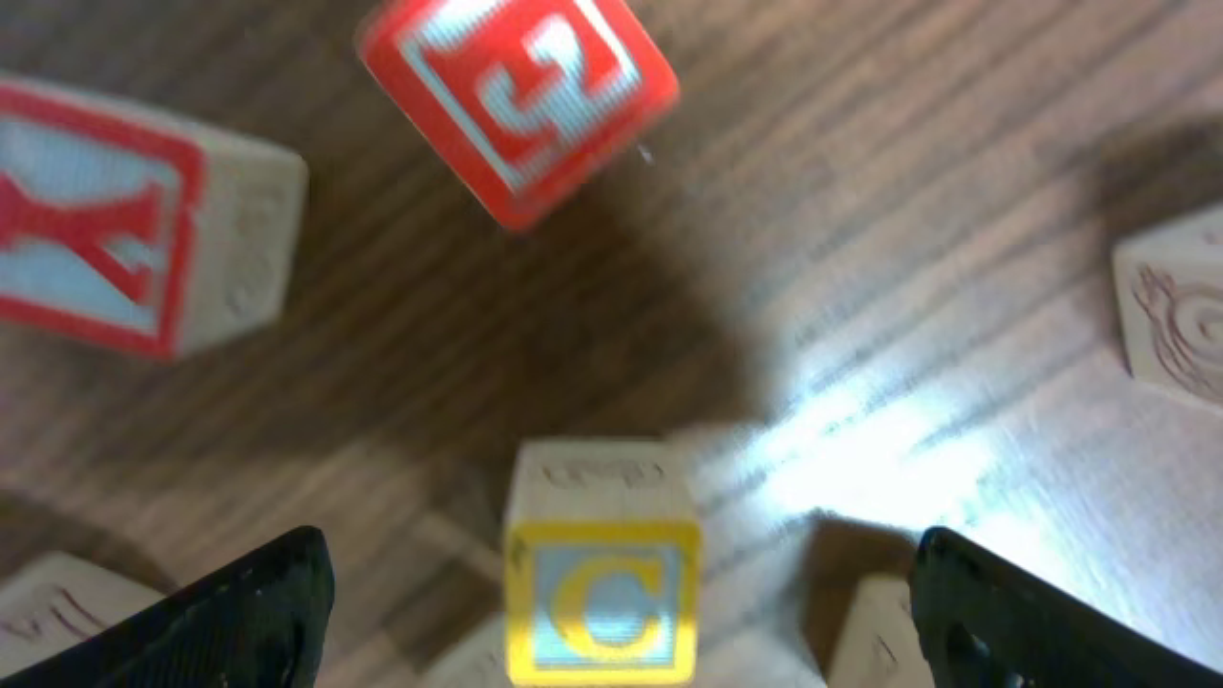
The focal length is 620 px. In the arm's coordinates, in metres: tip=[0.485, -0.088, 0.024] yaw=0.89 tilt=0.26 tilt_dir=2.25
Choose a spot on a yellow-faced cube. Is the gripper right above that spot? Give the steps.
Yellow-faced cube: pixel (600, 524)
Where the gripper would land: (610, 564)
Gap right in the image ≈ -0.001 m
Gap up in the image ≈ 0.007 m
Image right, in the arm's axes = (cos(yaw), sin(yaw)) = (cos(0.89), sin(0.89)) = (0.629, 0.777)
Image up, in the arm's axes = (-sin(yaw), cos(yaw)) = (-0.777, 0.629)
Move = gap right × image right + gap up × image up = -0.001 × (0.629, 0.777) + 0.007 × (-0.777, 0.629) = (-0.006, 0.004) m
Goal = tip + move = (0.485, -0.088) + (-0.006, 0.004) = (0.479, -0.084) m
Length of the move = √((-0.006)² + 0.004²) = 0.007 m
Lined up (within 0.02 m)? 0.007 < 0.02, so yes
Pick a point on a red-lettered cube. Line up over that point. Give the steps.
Red-lettered cube: pixel (150, 201)
Where the gripper would land: (610, 564)
Gap right in the image ≈ -0.059 m
Gap up in the image ≈ 0.054 m
Image right, in the arm's axes = (cos(yaw), sin(yaw)) = (cos(0.89), sin(0.89)) = (0.629, 0.777)
Image up, in the arm's axes = (-sin(yaw), cos(yaw)) = (-0.777, 0.629)
Move = gap right × image right + gap up × image up = -0.059 × (0.629, 0.777) + 0.054 × (-0.777, 0.629) = (-0.079, -0.012) m
Goal = tip + move = (0.485, -0.088) + (-0.079, -0.012) = (0.406, -0.100) m
Length of the move = √((-0.079)² + (-0.012)²) = 0.080 m
Lined up to begin with (within 0.02 m)? 0.080 ≥ 0.02, so no
